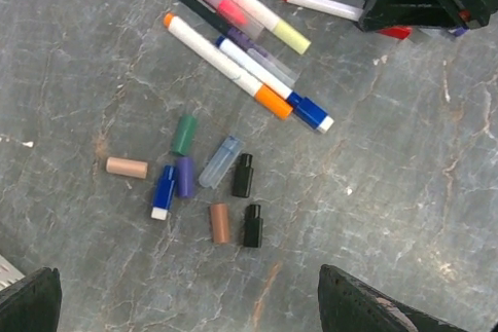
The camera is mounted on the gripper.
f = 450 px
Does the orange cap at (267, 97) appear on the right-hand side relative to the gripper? yes
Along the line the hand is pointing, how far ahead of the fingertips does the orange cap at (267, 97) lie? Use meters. 0.214 m
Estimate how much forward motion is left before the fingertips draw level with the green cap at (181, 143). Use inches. 7.2 in
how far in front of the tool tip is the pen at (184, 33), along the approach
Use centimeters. 25.3 cm
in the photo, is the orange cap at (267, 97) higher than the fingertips yes
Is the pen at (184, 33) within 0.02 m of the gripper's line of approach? no
